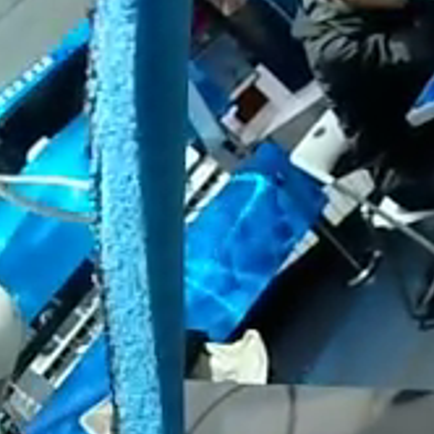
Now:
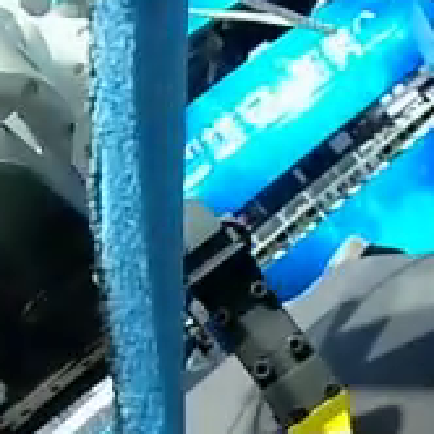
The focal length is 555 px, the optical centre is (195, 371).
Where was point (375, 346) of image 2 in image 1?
out of view
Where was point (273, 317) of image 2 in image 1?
out of view
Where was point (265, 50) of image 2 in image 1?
[44, 147]
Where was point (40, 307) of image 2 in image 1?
out of view
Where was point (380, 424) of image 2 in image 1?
out of view
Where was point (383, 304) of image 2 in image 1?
out of view
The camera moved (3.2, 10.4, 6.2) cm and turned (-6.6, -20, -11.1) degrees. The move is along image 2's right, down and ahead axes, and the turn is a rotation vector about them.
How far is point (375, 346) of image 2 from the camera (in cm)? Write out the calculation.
Same point in image 1: out of view, so can't triangulate
Estimated depth ≈ 47.6 cm
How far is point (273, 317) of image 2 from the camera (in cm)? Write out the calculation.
Same point in image 1: out of view, so can't triangulate
Estimated depth ≈ 16.4 cm
